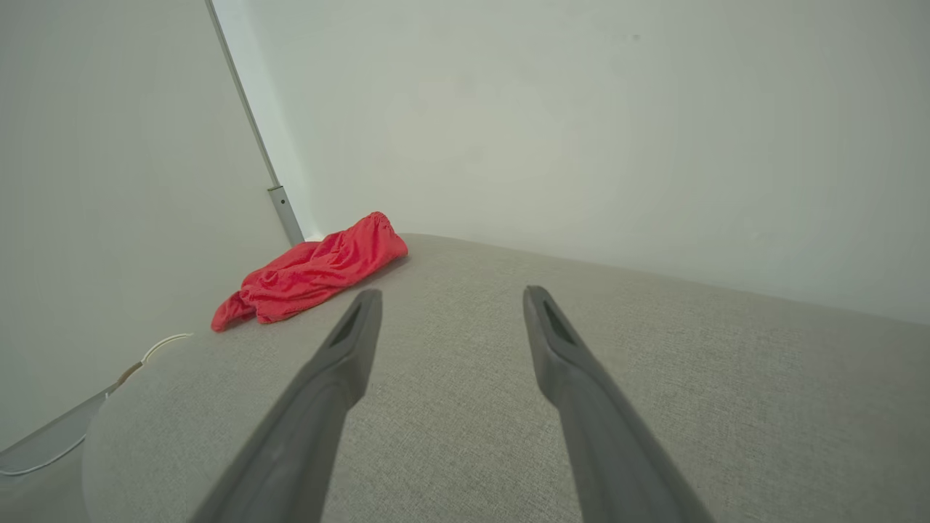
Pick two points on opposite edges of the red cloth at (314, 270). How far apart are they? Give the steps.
True span ≈ 26.0 cm
Opposite edges: (212, 328), (391, 227)
Apparent span = √((391 - 212)² + (328 - 227)²) = 206 px
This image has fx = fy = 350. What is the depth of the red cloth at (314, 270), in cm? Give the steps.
Distance from the camera = focal length · true span / apparent span = 350 · 26.0 / 206 = 44.2 cm
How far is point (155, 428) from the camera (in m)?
0.324
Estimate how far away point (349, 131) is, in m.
0.878
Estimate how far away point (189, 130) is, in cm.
87.0
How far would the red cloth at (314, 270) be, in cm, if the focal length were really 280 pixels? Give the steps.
Distance from the camera = focal length · true span / apparent span = 280 · 26.0 / 206 = 35.3 cm
